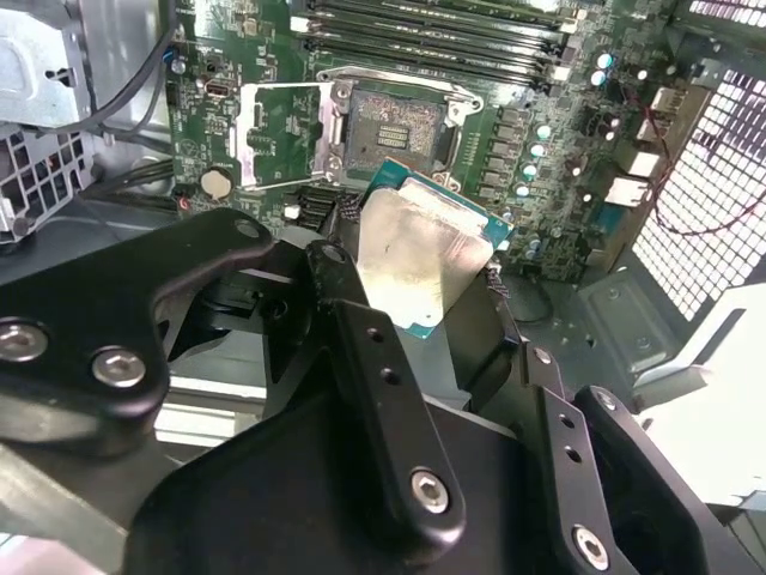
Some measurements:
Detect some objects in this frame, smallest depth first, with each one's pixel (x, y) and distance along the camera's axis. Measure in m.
1. black cable: [154, 58], 0.252 m
2. green motherboard: [279, 109], 0.296 m
3. black cable: [150, 112], 0.310 m
4. black cable: [163, 147], 0.326 m
5. black cable: [132, 199], 0.349 m

